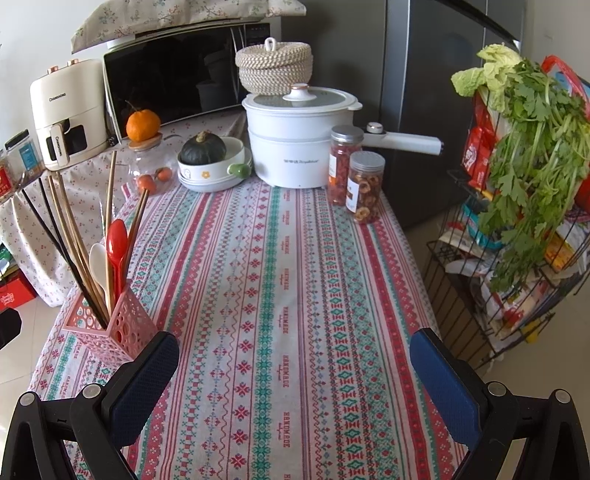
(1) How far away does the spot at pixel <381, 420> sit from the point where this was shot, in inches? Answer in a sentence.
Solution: Seen from the camera, the spot at pixel <381, 420> lies at a depth of 9.4 in.
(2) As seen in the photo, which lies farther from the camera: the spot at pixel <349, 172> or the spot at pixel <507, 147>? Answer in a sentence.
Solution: Comparing the spot at pixel <349, 172> with the spot at pixel <507, 147>, the object at greater depth is the spot at pixel <349, 172>.
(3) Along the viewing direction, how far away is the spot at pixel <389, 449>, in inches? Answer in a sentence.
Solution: The spot at pixel <389, 449> is at a depth of 8.3 in.
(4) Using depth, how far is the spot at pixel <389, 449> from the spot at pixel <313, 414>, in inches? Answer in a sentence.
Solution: The segment joining the spot at pixel <389, 449> and the spot at pixel <313, 414> has a length of 3.6 in.
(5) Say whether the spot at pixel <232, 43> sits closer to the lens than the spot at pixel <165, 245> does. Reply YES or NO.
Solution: NO.
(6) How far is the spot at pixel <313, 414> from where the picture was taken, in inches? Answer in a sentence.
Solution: From where the picture was taken, the spot at pixel <313, 414> is about 9.9 in away.
